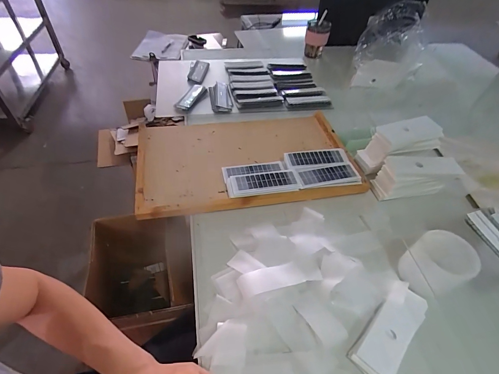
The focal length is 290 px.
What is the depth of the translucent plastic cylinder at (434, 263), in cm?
47.9
